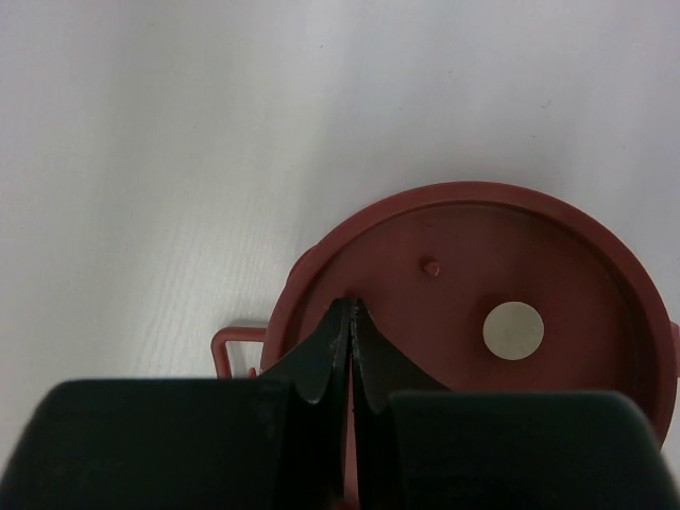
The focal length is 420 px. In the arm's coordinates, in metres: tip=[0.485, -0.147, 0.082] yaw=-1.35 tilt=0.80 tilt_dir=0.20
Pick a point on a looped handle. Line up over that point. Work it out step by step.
Looped handle: at (225, 335)
Spot straight below the gripper: (347, 285)
Gap right in the picture ~ -0.062 m
Gap up in the picture ~ -0.026 m
Picture right, in the arm's axes = (cos(yaw), sin(yaw)) = (cos(-1.35), sin(-1.35)) = (0.219, -0.976)
Picture up, in the arm's axes = (-sin(yaw), cos(yaw)) = (0.976, 0.219)
Move = gap right * picture right + gap up * picture up = -0.062 * (0.219, -0.976) + (-0.026) * (0.976, 0.219) = (-0.039, 0.055) m
Goal = tip + move = (0.485, -0.147) + (-0.039, 0.055) = (0.446, -0.092) m
Length of the move = sqrt((-0.039)**2 + 0.055**2) = 0.067 m
Lined up before moving (within 0.02 m)? 0.067 >= 0.02, so no
